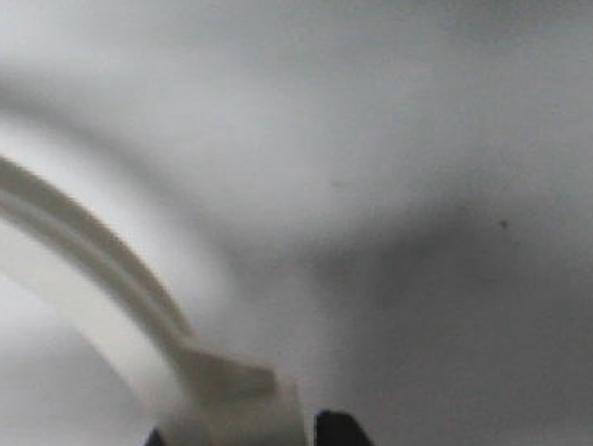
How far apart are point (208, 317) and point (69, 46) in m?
0.052

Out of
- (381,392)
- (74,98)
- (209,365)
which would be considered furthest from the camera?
(381,392)

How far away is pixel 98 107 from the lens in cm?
13.3

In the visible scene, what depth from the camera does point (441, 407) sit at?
0.512 ft

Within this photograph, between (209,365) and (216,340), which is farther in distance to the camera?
(216,340)

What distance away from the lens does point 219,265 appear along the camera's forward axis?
0.143 m

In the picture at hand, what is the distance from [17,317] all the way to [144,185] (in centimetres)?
3.4

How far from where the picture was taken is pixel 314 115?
138 mm

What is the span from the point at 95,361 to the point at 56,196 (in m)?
0.052

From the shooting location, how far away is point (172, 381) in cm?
9.8

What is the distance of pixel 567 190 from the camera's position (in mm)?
148

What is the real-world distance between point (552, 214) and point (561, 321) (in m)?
0.021

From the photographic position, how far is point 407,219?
145 mm

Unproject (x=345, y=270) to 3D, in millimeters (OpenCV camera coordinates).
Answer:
(9, 9, 146)

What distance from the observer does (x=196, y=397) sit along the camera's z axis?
101 millimetres

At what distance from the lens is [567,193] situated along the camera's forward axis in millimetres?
148

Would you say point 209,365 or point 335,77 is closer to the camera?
point 209,365

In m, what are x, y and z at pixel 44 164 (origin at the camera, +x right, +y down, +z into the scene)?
(-0.043, -0.010, 0.135)

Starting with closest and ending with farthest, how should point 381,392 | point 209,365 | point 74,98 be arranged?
point 209,365
point 74,98
point 381,392

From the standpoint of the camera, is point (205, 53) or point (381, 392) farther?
point (381, 392)

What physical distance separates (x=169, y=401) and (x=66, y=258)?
2.2 centimetres

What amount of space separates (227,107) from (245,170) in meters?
0.011

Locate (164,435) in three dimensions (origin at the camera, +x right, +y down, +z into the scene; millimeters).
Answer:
(-17, 27, 100)
